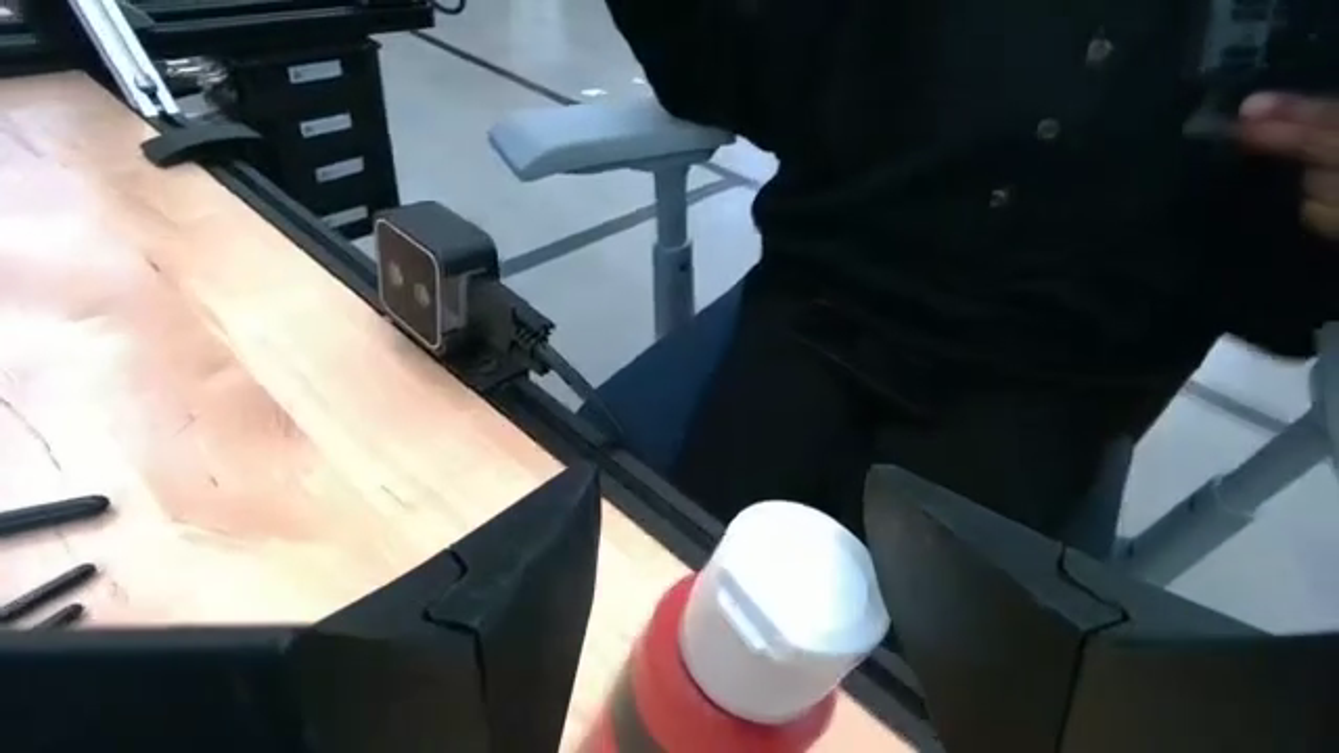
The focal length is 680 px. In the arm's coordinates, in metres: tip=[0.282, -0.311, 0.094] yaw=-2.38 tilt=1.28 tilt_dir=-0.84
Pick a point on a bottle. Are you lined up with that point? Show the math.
Bottle: pixel (768, 624)
Going straight down, the gripper lands at: (728, 547)
Offset right in the picture ≈ 0.005 m
Offset up in the picture ≈ -0.013 m
Picture right, in the arm's axes = (cos(yaw), sin(yaw)) = (cos(-2.38), sin(-2.38)) = (-0.724, -0.690)
Picture up, in the arm's axes = (-sin(yaw), cos(yaw)) = (0.690, -0.724)
Move = offset right × picture right + offset up × picture up = 0.005 × (-0.724, -0.690) + (-0.013) × (0.690, -0.724) = (-0.013, 0.006) m
Goal = tip + move = (0.282, -0.311) + (-0.013, 0.006) = (0.269, -0.305) m
Length of the move = √((-0.013)² + 0.006²) = 0.014 m
Lined up (within 0.02 m)? 0.014 < 0.02, so yes
